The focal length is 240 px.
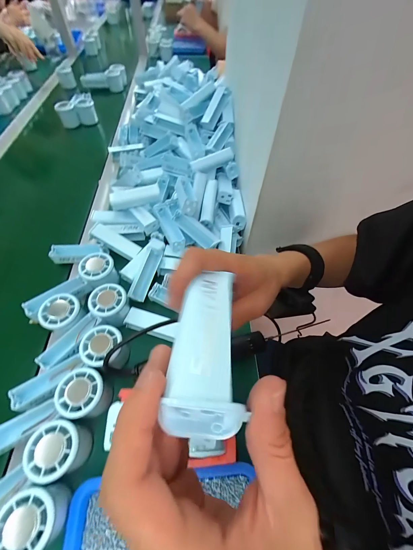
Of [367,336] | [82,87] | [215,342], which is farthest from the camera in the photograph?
[82,87]

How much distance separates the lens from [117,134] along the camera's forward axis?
2.644 feet

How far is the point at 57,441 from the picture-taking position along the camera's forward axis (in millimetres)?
276

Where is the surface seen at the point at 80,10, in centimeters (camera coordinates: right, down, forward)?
(-98.6, -206.6, 187.0)

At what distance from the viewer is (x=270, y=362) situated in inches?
16.73

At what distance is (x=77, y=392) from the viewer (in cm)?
30.2

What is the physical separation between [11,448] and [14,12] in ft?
7.695

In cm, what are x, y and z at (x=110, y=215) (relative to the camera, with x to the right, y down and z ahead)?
(-21.0, -13.0, 52.6)

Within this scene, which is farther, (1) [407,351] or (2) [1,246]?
(2) [1,246]

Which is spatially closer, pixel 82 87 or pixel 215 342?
pixel 215 342

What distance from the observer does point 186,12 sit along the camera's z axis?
1312 mm

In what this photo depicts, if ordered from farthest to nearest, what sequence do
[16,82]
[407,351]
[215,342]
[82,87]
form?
[82,87] > [16,82] > [407,351] > [215,342]

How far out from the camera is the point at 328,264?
1.168 ft

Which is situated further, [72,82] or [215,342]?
[72,82]

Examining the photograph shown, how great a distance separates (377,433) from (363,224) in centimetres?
26.5

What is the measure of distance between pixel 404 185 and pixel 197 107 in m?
0.493

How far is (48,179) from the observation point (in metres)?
1.263

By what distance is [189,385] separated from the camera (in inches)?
4.01

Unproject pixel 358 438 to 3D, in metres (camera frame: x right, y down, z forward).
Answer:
(0.181, 0.194, 0.285)

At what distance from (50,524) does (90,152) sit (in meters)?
1.077

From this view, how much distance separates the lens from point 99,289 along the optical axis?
0.384 meters

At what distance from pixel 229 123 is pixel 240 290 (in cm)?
56.7

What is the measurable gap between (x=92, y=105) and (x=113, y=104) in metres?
0.393
